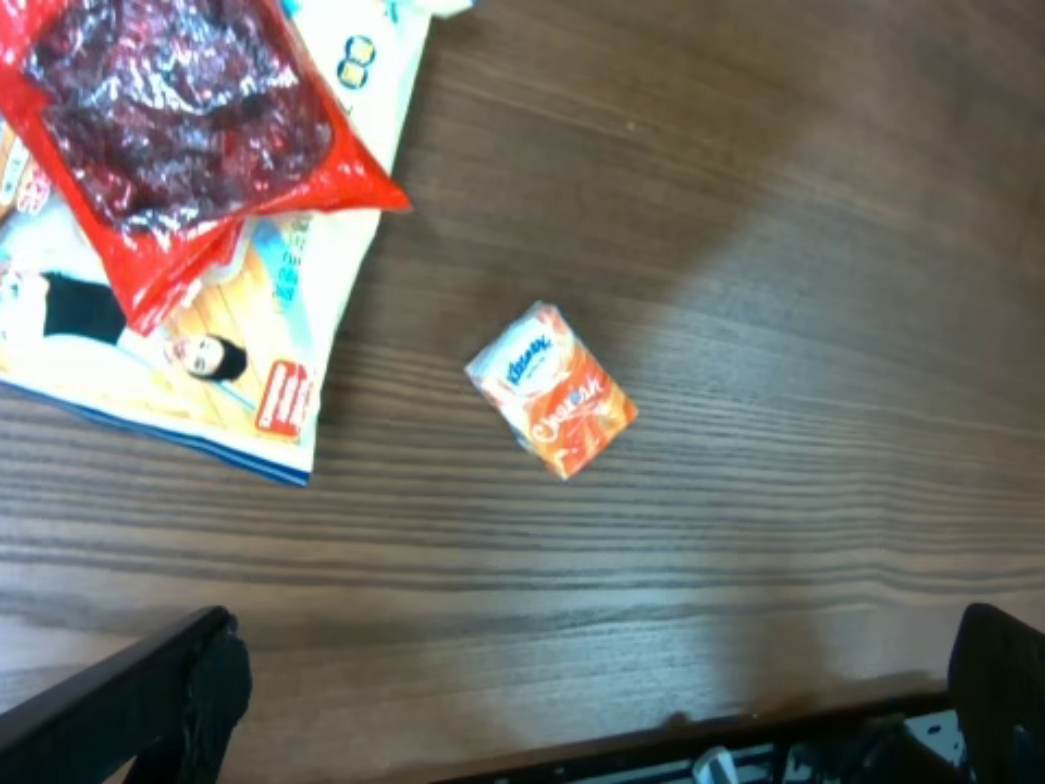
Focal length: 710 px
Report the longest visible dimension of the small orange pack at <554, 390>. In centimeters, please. 7.5 cm
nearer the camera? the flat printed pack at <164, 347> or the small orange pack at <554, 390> The flat printed pack
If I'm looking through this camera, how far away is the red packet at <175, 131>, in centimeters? 22.4 cm
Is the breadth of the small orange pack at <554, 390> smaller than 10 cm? Yes
